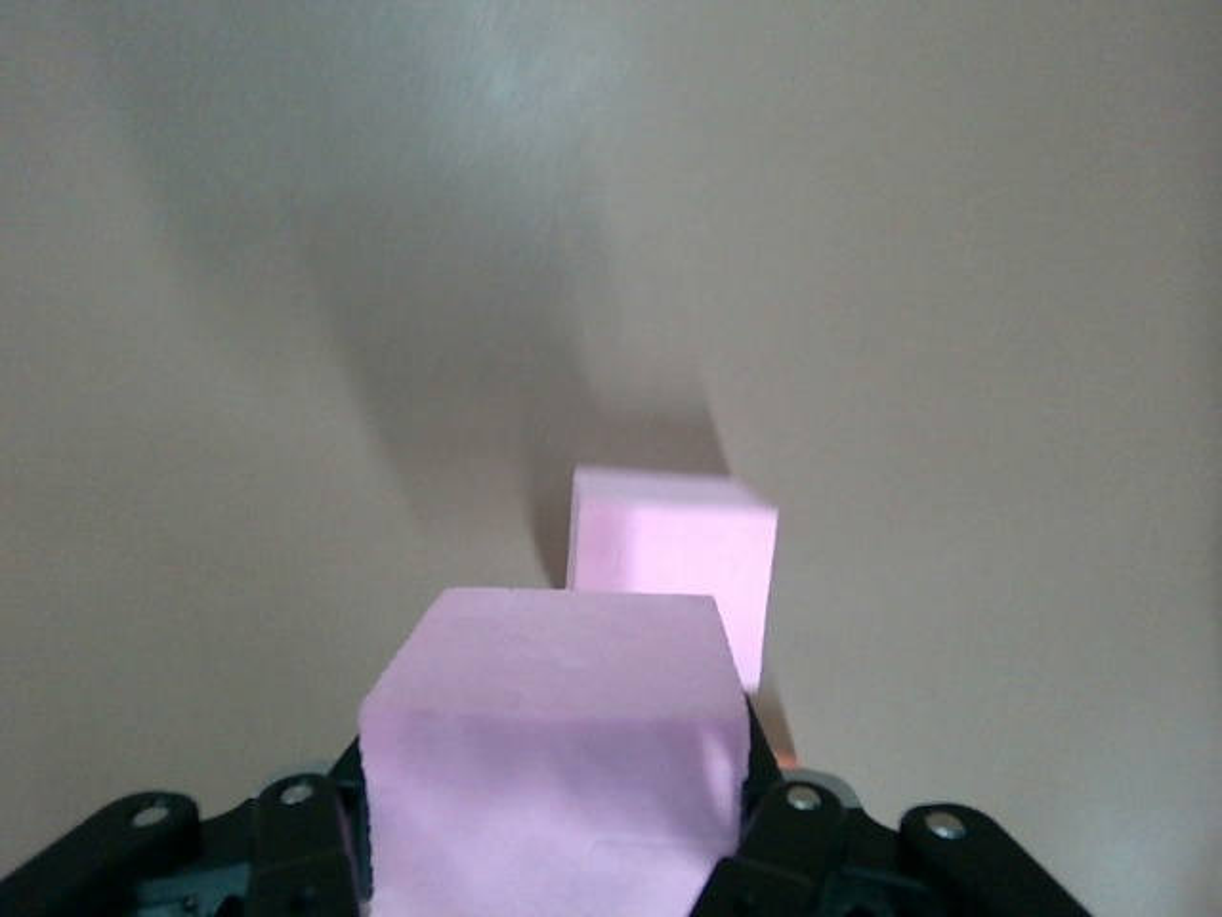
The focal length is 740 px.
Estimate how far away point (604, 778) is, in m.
0.117
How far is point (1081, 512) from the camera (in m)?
0.311
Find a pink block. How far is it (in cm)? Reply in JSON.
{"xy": [558, 736], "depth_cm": 11.6}
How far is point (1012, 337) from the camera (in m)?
0.295
